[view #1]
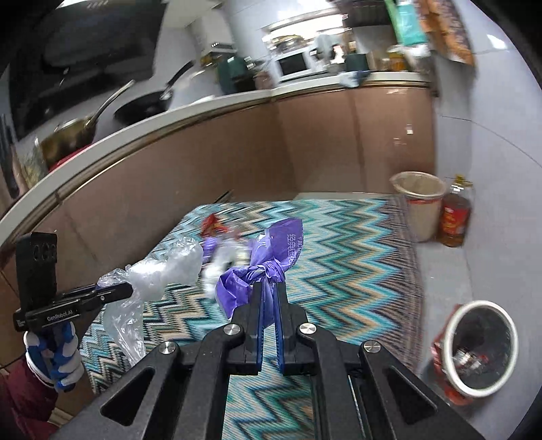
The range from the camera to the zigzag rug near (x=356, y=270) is 11.1 in.
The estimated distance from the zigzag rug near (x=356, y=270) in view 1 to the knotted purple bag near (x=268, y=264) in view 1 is 7.2 in.
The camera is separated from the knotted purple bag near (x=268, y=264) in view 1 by 6.1 in.
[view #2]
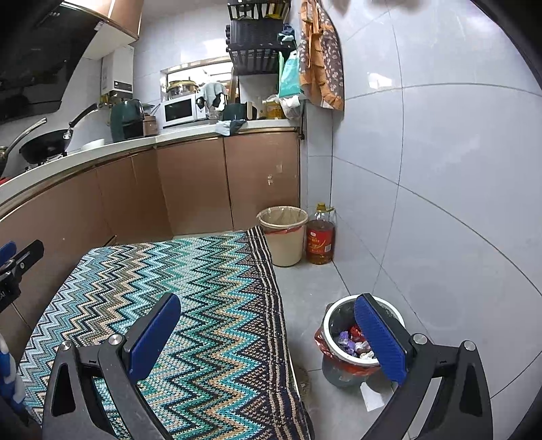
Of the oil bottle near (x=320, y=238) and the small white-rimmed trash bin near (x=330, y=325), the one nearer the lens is the small white-rimmed trash bin.
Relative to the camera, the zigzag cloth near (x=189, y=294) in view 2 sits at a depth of 14.7 in.
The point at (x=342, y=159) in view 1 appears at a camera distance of 43.9 in.
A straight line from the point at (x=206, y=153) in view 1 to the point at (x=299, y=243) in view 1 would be 27.0 in long.
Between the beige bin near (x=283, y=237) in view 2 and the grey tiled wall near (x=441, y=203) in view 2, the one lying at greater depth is the beige bin.
